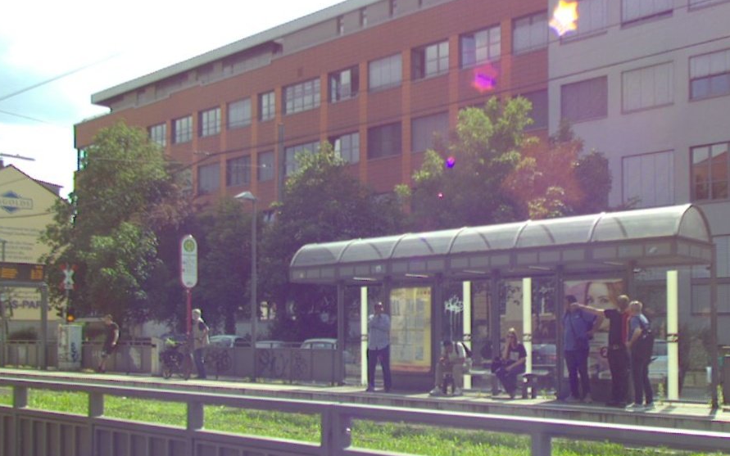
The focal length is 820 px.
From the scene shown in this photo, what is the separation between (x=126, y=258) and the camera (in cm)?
3832

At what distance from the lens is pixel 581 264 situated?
41.9 ft

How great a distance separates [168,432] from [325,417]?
356 cm

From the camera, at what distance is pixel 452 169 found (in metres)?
32.6

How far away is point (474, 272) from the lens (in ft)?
46.1

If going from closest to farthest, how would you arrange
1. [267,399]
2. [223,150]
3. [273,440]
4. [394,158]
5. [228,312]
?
1. [273,440]
2. [267,399]
3. [228,312]
4. [394,158]
5. [223,150]

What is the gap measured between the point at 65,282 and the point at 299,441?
39011 mm

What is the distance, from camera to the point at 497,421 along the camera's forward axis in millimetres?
12443

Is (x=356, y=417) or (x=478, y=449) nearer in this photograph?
(x=478, y=449)

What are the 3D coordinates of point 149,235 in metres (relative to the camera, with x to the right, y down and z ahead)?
(-10.51, 0.39, 40.33)

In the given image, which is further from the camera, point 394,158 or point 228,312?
point 394,158

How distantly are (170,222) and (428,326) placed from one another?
91.9 feet

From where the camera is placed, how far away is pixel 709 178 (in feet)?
125

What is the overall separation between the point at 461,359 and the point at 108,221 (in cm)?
3434

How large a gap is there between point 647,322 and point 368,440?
14.6 ft

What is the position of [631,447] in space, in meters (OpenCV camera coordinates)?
(3.54, 2.83, 10.57)

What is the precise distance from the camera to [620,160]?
41233 millimetres

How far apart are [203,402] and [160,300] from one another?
2596 centimetres

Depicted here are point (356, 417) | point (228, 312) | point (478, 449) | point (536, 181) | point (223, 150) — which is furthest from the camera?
point (223, 150)

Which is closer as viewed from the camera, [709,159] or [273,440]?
[273,440]

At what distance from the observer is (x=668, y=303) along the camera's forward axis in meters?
13.3

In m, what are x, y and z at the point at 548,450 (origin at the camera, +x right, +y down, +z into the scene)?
(2.29, 2.71, 9.97)

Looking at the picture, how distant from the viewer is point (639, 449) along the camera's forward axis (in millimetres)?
10310
